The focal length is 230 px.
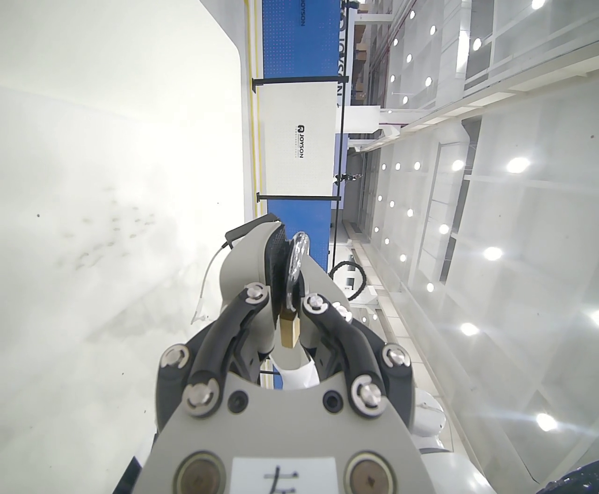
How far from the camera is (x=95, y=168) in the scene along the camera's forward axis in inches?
7.51

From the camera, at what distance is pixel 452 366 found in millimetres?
4219

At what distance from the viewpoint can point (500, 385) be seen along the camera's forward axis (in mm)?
3269

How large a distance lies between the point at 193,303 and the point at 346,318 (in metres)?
0.378

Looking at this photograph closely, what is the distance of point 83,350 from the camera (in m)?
0.193

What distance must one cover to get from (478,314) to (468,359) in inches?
34.85

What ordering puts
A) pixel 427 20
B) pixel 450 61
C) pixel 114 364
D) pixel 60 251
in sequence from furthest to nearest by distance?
pixel 427 20
pixel 450 61
pixel 114 364
pixel 60 251

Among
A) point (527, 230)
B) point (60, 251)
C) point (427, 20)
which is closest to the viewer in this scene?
point (60, 251)

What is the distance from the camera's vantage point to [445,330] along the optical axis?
14.561 feet

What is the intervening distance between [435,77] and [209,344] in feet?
18.909

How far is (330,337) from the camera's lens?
8.1 centimetres

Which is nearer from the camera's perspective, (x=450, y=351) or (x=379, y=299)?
(x=450, y=351)

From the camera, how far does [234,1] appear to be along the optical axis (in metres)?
1.798

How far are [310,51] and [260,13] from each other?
641mm

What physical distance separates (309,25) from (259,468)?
3149 mm

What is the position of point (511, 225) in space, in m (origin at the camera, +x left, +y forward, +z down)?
(-3.380, 3.250, -0.319)

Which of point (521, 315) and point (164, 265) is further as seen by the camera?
point (521, 315)

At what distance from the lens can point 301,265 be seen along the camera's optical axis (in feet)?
0.386

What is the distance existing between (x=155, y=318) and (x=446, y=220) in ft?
17.740

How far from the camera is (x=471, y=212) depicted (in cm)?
393.8

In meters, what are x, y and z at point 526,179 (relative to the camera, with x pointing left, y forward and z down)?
(-3.424, 3.025, -0.979)

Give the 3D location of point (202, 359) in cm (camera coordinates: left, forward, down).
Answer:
(2.7, 6.8, 3.5)

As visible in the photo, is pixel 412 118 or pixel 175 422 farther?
pixel 412 118
